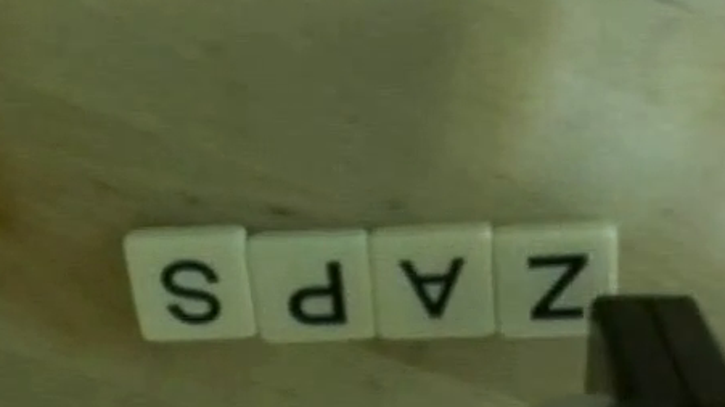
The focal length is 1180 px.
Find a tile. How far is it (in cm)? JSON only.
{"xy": [434, 261], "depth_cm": 18.4}
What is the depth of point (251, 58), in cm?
16.9
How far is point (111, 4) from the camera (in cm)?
16.5
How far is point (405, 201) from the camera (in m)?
0.180
